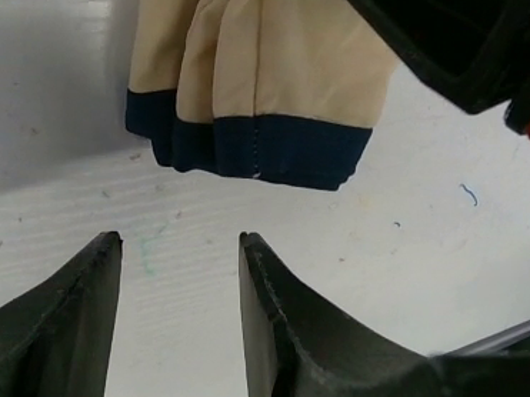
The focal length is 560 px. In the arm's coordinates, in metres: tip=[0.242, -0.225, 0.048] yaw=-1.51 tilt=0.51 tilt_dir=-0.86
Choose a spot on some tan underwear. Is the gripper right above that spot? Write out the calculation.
Tan underwear: at (266, 50)
Spot straight below the gripper: (134, 166)
Offset right in the picture ≈ 0.027 m
Offset up in the picture ≈ 0.046 m
Picture right, in the arm's axes = (cos(yaw), sin(yaw)) = (cos(-1.51), sin(-1.51)) = (0.061, -0.998)
Picture up, in the arm's axes = (-sin(yaw), cos(yaw)) = (0.998, 0.061)
Move = offset right · picture right + offset up · picture up = 0.027 · (0.061, -0.998) + 0.046 · (0.998, 0.061) = (0.048, -0.024) m
Target = tip + move = (0.242, -0.225) + (0.048, -0.024) = (0.290, -0.249) m
Length of the move = √(0.048² + (-0.024)²) = 0.054 m
Lined up (within 0.02 m)? 0.054 ≥ 0.02, so no
